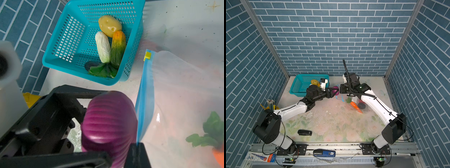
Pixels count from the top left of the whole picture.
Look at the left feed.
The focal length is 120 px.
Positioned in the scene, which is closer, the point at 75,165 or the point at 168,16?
the point at 75,165

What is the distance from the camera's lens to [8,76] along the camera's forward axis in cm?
10.9

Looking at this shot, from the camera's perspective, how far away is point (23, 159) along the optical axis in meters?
0.099

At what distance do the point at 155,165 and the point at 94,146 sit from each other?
27.0 cm

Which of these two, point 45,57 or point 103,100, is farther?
point 45,57

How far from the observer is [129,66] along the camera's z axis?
14.80 inches

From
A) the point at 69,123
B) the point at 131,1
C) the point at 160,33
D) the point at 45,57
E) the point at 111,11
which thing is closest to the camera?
the point at 69,123

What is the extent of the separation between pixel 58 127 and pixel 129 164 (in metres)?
0.112

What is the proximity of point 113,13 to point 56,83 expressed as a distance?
388 millimetres

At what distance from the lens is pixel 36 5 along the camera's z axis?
0.628 m

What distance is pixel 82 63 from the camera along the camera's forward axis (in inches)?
21.51

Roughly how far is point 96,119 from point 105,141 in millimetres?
17

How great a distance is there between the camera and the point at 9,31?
1.911 ft

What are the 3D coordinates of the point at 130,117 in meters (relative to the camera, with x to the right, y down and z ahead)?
(0.018, 0.028, 0.109)

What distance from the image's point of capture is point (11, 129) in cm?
13.0

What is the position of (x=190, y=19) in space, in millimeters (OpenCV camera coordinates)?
(244, -189, 336)

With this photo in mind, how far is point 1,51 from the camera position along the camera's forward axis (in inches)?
4.07

